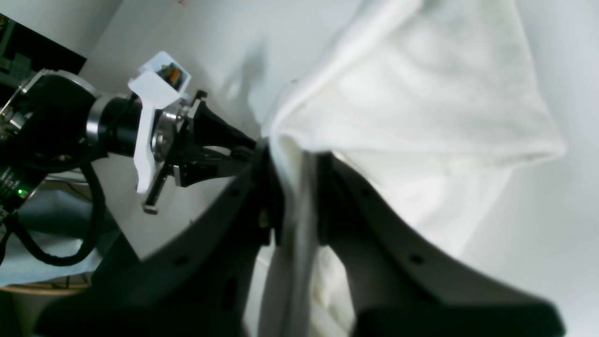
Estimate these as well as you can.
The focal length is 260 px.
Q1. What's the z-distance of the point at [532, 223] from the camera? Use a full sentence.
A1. As far as I can tell, the point at [532, 223] is 20.3 centimetres from the camera.

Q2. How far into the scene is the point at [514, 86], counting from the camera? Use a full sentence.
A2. Seen from the camera, the point at [514, 86] lies at a depth of 21.5 centimetres.

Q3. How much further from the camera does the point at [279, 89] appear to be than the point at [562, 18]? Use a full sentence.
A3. The point at [279, 89] is more remote from the camera than the point at [562, 18] by 11.5 centimetres.

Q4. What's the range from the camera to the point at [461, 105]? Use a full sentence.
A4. Along the camera's viewing axis, the point at [461, 105] is 22.1 centimetres out.

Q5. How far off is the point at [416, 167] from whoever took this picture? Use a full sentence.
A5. The point at [416, 167] is at a depth of 22.0 centimetres.

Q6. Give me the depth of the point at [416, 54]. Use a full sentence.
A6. Along the camera's viewing axis, the point at [416, 54] is 25.0 centimetres out.

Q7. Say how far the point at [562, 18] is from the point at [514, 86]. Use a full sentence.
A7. Measured in 3D, the distance from the point at [562, 18] to the point at [514, 86] is 8.2 centimetres.

